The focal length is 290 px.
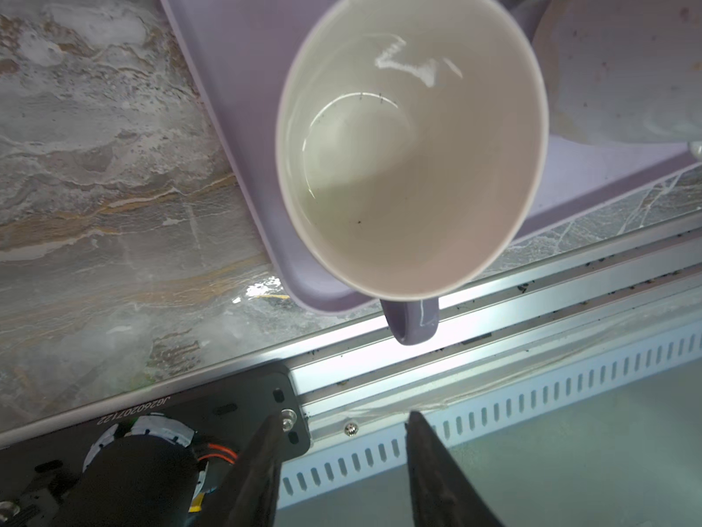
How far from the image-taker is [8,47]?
0.131 meters

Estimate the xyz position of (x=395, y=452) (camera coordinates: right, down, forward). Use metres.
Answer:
(0.036, 0.142, 0.241)

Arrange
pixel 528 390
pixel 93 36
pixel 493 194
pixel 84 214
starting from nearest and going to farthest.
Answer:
pixel 493 194, pixel 93 36, pixel 84 214, pixel 528 390

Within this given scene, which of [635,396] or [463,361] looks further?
[635,396]

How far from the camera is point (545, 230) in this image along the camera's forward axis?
7.55 inches

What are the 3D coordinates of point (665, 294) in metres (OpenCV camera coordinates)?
(0.258, 0.023, 0.248)

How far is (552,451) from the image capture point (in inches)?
10.47

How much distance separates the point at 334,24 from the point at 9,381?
0.254 meters

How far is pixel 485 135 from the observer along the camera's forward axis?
0.113 m

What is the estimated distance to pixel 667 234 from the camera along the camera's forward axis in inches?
9.12

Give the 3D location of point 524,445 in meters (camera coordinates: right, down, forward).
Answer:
(0.150, 0.147, 0.261)

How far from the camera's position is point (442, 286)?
3.96 inches

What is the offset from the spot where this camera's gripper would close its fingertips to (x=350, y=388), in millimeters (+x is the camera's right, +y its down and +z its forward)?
(2, 36, 122)

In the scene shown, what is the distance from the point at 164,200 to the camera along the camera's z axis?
0.161 meters

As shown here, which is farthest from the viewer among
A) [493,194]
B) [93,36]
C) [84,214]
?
[84,214]

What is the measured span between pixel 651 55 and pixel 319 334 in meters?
0.199

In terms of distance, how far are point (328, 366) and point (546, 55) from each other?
0.689ft

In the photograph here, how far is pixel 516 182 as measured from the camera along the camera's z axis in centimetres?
10.4

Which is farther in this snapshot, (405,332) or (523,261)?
(523,261)

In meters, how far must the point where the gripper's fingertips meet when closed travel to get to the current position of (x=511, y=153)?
0.105

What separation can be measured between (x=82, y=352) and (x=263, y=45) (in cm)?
19.6

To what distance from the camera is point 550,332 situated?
0.237m

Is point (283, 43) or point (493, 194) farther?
point (283, 43)

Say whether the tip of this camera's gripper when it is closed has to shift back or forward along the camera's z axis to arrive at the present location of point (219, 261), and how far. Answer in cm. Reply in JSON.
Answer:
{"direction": "forward", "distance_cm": 8.0}

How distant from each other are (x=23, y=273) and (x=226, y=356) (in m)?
0.117

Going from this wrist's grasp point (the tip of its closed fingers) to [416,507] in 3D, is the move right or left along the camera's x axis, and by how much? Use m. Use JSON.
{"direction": "right", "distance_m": 0.021}

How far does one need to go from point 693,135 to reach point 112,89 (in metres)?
0.262
